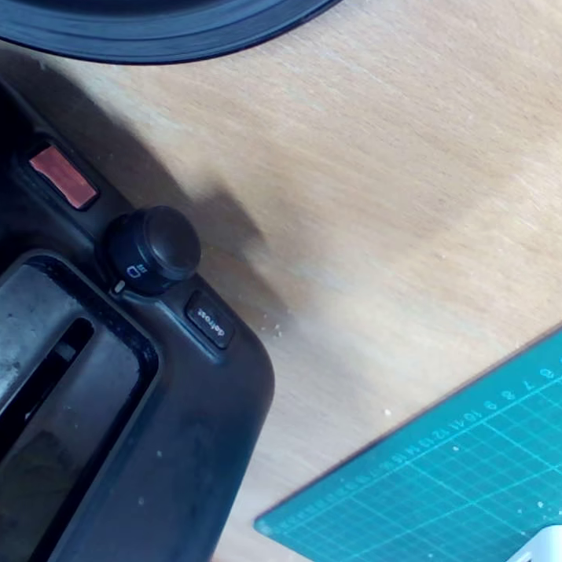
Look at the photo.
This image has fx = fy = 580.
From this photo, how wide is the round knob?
Approx. 4.0 cm.

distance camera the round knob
Approx. 25.6 cm.

